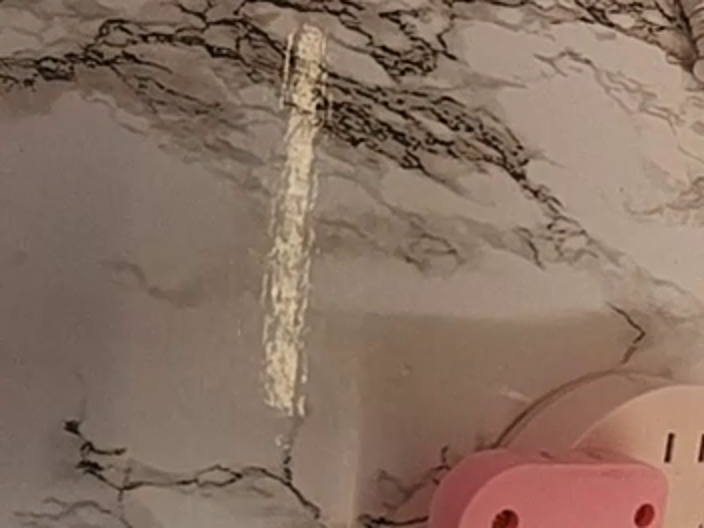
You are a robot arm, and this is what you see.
Operator: In the actual world, point (67, 511) is how far from point (19, 389)?
Robot: My estimate is 3.1 centimeters.
Operator: Estimate the real-world distance between point (443, 19) and point (169, 353).
Robot: 11.2 centimeters or so.
Operator: how far between point (75, 423) and point (621, 375)
Robot: Approximately 14.5 centimeters.
